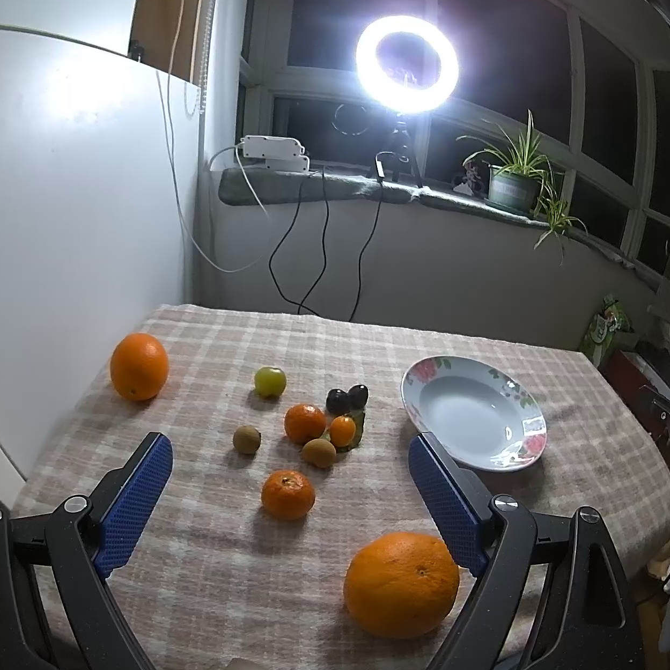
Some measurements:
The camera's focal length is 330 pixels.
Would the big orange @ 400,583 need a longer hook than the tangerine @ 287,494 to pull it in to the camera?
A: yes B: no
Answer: B
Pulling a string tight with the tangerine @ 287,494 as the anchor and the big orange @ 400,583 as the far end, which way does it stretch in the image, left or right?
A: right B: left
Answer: A
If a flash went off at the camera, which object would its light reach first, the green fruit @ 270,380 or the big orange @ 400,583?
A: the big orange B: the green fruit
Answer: A
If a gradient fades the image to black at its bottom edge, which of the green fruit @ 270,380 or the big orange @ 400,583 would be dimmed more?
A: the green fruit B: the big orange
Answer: B
